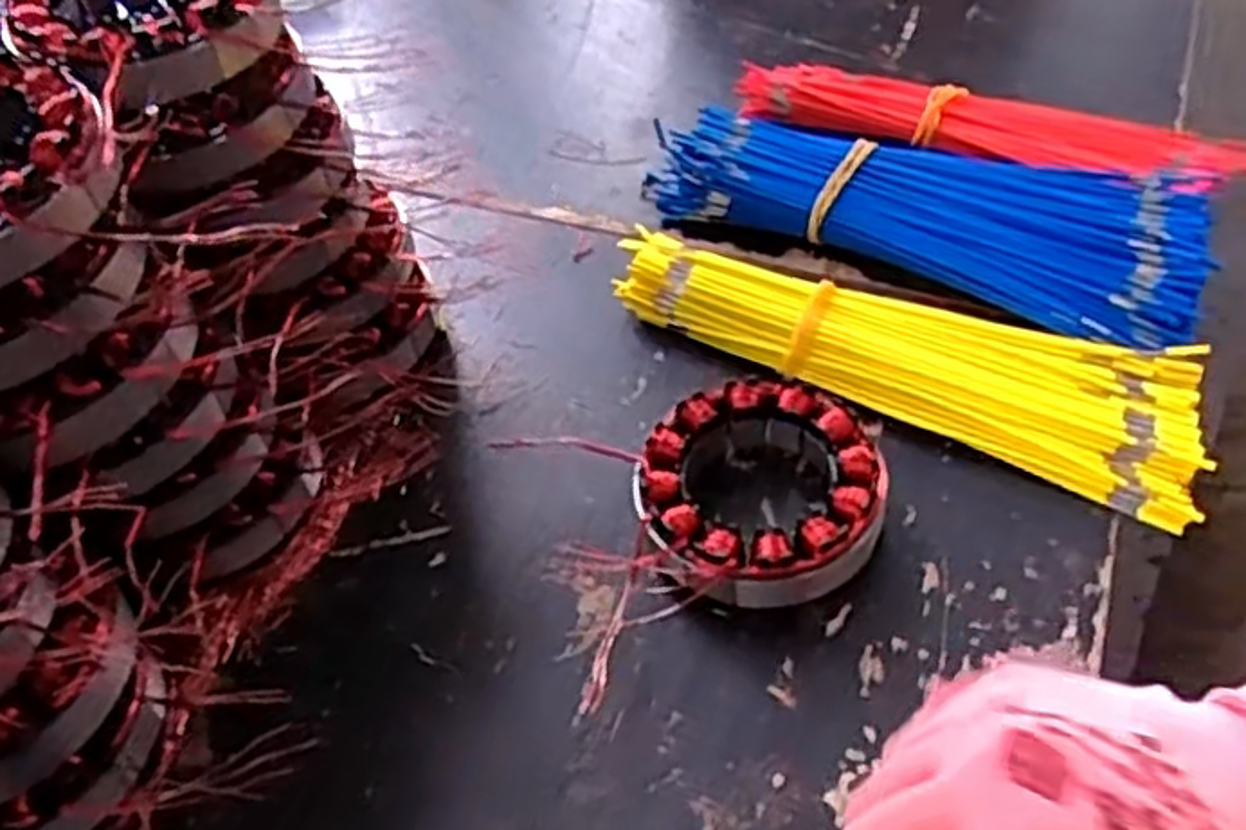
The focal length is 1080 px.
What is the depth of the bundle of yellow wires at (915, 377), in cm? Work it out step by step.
Opposite edges: (622, 305), (1202, 427)
True size ~ 24.6 cm
Size in pixels = sqrt((1202 - 622)**2 + (427 - 305)**2) = 593 px
Depth = focal length * true size / size in pixels = 1080 * 24.6 / 593 = 44.8 cm
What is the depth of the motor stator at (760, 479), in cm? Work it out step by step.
Opposite edges: (632, 493), (888, 493)
True size ~ 9.4 cm
Size in pixels = 888 - 632 = 256 px
Depth = focal length * true size / size in pixels = 1080 * 9.4 / 256 = 39.7 cm
